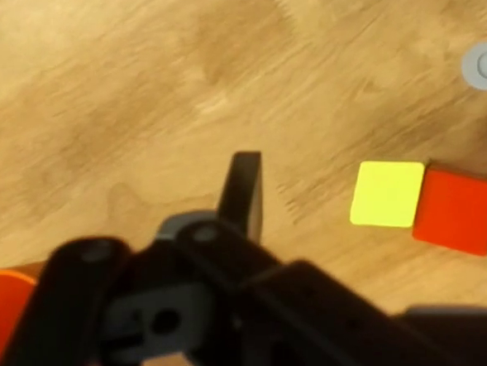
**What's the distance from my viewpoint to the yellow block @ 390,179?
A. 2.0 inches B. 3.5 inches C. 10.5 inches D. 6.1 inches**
C

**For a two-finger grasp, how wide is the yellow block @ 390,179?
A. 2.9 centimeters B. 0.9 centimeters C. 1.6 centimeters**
A

